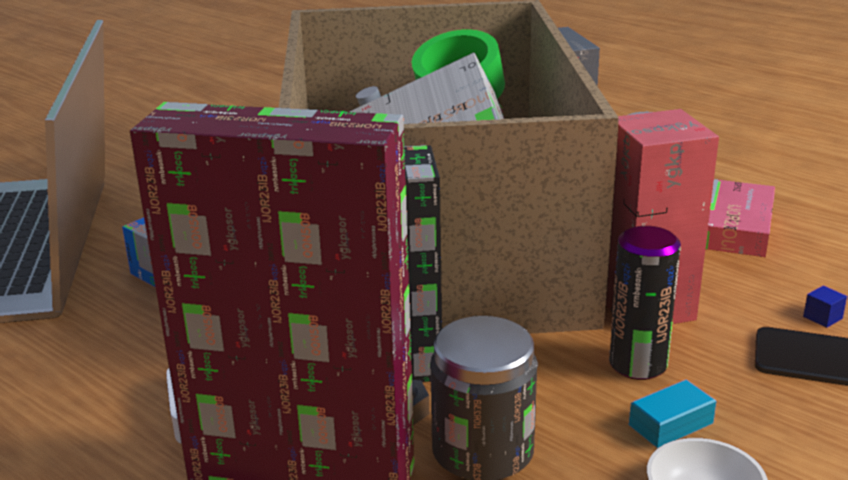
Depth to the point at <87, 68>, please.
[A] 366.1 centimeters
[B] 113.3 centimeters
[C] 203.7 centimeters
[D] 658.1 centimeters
[B]
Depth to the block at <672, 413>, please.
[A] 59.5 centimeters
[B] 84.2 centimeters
[B]
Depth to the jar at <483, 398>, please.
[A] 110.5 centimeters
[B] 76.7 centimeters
[B]
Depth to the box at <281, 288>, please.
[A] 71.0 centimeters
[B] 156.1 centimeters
[A]
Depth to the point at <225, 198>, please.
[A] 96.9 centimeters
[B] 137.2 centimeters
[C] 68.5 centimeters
[C]
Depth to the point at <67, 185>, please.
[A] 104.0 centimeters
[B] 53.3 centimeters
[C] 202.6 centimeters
[A]
